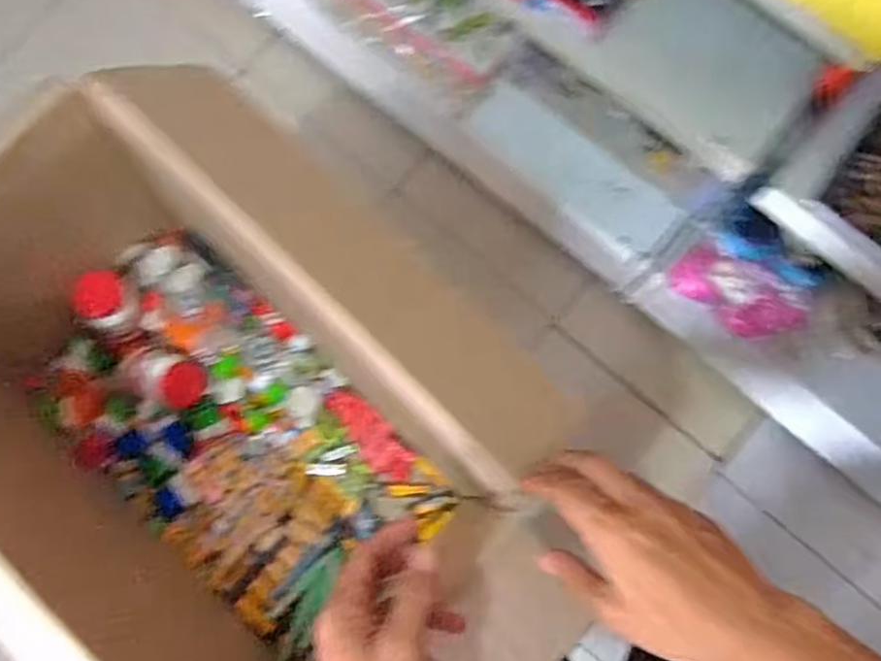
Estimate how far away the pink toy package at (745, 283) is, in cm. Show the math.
Opposite edges: (680, 256), (793, 330)
Actual size ~ 21.0 cm
Apparent size = sqrt((793 - 680)**2 + (330 - 256)**2) = 135 px
Focal length ~ 690 px
Depth = focal length * actual size / apparent size = 690 * 21.0 / 135 = 107.3 cm
